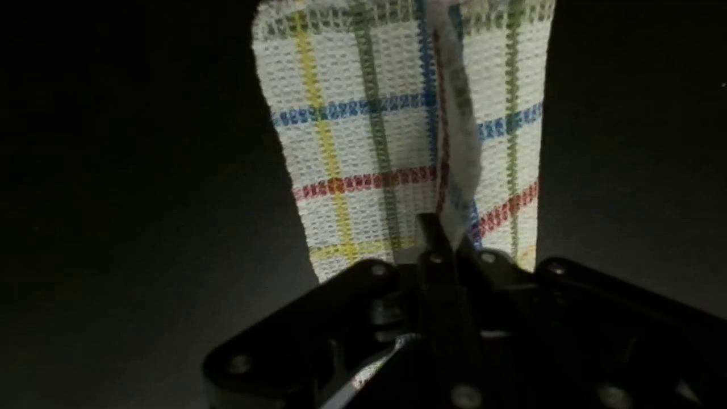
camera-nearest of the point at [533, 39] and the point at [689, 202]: the point at [533, 39]
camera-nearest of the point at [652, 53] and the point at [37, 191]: the point at [652, 53]
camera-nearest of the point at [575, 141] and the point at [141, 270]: the point at [575, 141]
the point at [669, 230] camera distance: 10.0 inches
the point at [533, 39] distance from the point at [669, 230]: 6.0 inches
